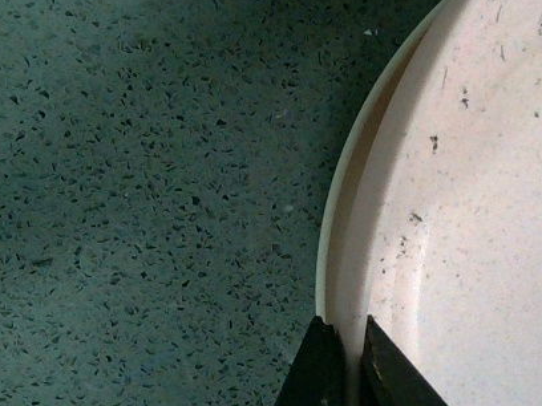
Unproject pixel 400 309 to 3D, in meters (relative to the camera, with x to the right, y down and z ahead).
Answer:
(0.029, 0.024, 0.116)

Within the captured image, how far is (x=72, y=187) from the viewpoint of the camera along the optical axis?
0.538 ft

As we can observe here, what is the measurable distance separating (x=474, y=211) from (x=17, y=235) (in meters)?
0.131

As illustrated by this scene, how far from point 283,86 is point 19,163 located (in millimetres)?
84

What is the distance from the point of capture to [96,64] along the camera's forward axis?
16.3cm

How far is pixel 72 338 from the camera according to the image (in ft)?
0.546

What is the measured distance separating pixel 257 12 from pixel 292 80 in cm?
2.4

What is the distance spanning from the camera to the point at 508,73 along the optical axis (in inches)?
4.75

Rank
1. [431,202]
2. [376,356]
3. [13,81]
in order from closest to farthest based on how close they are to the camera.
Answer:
[376,356] → [431,202] → [13,81]

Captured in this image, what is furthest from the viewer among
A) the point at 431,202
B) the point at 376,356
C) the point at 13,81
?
the point at 13,81

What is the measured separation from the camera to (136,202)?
6.59 inches

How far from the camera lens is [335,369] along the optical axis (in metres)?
0.082

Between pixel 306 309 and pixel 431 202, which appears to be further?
pixel 306 309

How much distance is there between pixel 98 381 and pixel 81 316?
2.2 centimetres

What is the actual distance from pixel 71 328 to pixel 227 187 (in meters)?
0.066

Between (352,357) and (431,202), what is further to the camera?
(431,202)

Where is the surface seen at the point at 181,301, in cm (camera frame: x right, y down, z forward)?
(-2.9, 3.2, 17.1)

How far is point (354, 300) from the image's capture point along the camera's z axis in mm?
89

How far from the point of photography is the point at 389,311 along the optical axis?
11.4 cm

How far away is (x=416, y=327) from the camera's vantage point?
118 mm

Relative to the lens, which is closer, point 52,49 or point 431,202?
point 431,202

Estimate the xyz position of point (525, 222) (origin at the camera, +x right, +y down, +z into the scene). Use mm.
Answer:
(64, 5, 130)

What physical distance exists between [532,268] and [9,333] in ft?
0.500
